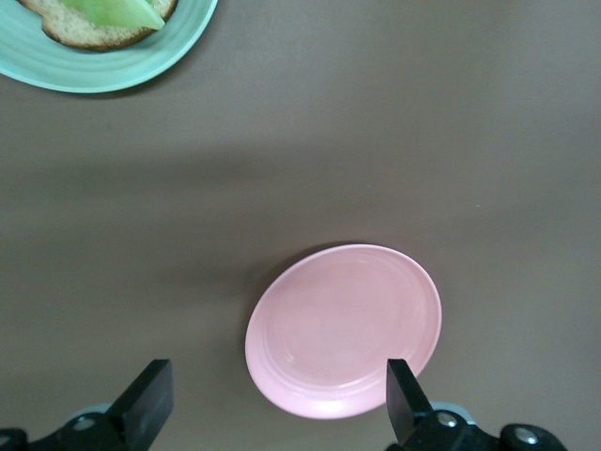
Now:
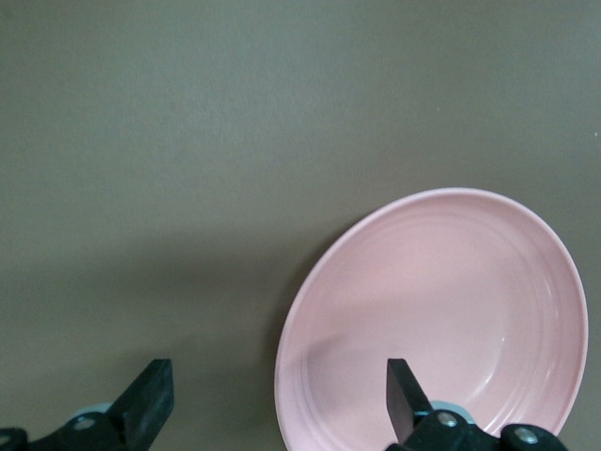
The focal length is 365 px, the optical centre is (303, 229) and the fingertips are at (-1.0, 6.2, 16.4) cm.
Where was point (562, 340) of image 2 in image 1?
[425, 334]
